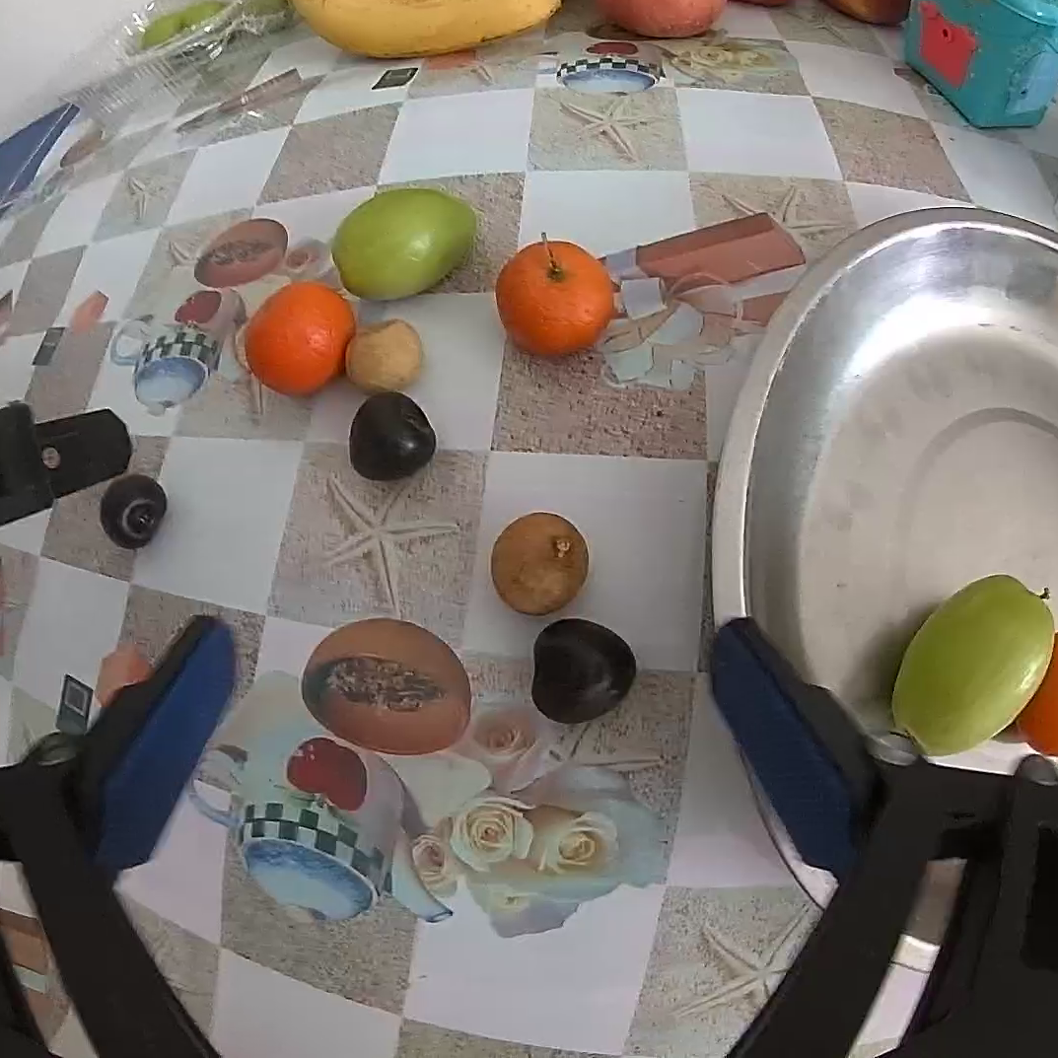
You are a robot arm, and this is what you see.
What width must the gripper clear to close on the small brown fruit located at (538,557) in centimeters? Just the number.
2.6
Could you tell me how far apart the steel bowl located at (960,401) and the small brown fruit located at (538,557) really are in centimeters? Just the number.
15.3
